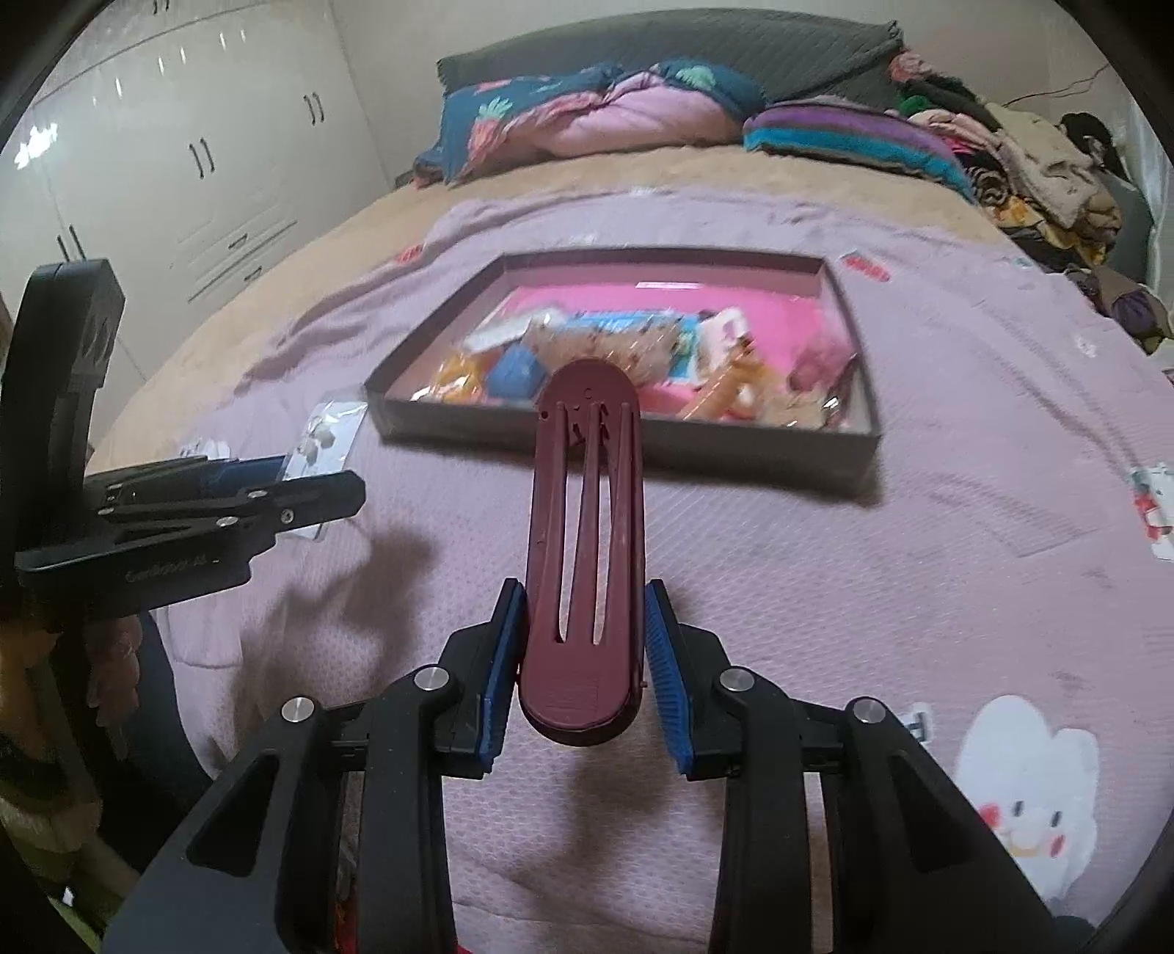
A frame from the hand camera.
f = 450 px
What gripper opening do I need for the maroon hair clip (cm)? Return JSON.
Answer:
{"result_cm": 3.0}
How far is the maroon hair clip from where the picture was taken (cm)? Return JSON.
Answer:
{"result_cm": 9.1}
